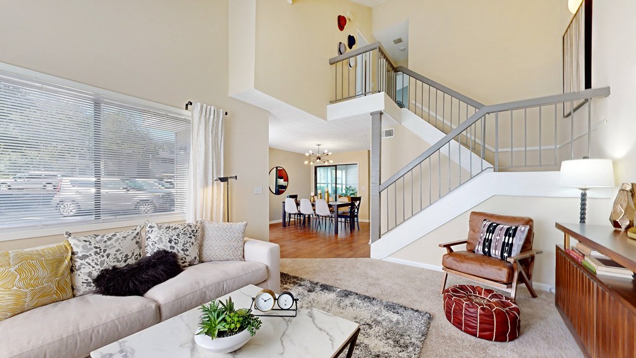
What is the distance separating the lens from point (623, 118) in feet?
7.07

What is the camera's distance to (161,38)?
2775 mm

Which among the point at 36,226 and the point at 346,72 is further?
the point at 346,72

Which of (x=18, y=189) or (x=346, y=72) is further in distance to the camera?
(x=346, y=72)

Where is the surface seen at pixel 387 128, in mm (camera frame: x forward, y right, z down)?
(4777, 1308, -944)

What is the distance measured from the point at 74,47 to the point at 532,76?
6.41m

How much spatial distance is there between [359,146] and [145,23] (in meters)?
5.69

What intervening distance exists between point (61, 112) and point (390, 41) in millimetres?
6648

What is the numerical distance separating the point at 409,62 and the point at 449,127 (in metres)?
1.82

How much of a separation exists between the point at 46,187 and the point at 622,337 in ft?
12.6

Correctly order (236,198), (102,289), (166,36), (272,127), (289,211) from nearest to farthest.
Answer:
(102,289), (166,36), (236,198), (272,127), (289,211)

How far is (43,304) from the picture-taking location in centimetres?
158

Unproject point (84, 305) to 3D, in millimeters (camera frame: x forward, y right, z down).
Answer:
(1606, -1481, 803)

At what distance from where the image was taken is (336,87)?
4.89 metres

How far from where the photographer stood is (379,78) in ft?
13.6

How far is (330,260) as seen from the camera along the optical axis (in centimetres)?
395

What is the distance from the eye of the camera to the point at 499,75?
4766mm

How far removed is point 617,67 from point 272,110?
12.5 feet

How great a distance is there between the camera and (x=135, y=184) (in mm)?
2605

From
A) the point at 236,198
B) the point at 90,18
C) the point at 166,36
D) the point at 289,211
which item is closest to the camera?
the point at 90,18

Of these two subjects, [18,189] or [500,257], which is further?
[500,257]

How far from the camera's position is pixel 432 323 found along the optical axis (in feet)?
7.11

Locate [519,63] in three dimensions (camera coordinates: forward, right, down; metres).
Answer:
(4.61, 3.67, -2.10)
